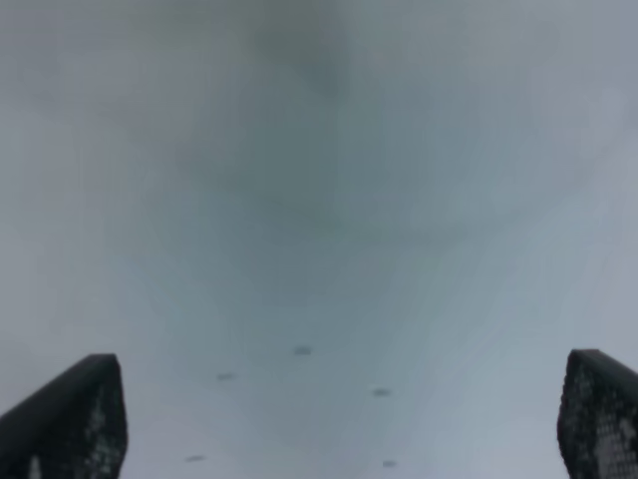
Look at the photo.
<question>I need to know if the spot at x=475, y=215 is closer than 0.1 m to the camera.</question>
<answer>No.</answer>
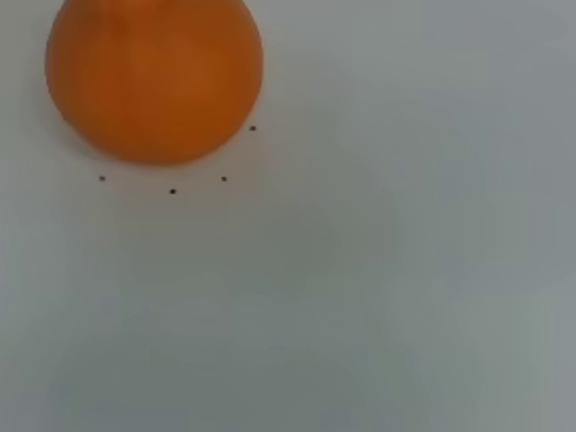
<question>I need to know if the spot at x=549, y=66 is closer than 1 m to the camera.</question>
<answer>Yes.</answer>
